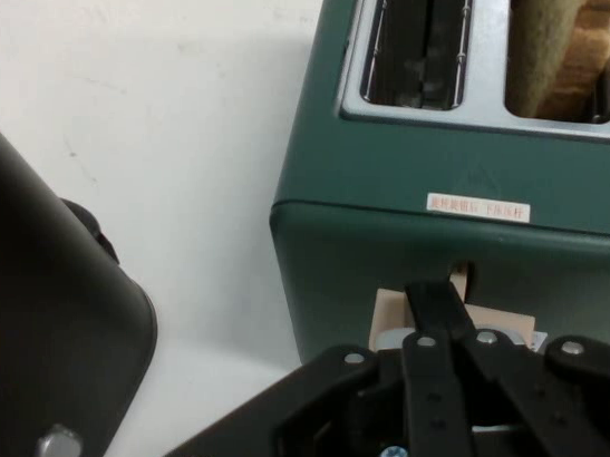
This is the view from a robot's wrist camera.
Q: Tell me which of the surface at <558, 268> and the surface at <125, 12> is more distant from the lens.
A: The surface at <125, 12>
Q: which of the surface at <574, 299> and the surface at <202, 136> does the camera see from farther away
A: The surface at <202, 136>
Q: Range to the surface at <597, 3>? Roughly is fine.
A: 22 centimeters
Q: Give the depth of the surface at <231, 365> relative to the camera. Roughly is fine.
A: 36 centimeters
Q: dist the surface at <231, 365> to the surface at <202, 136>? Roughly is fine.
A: 16 centimeters
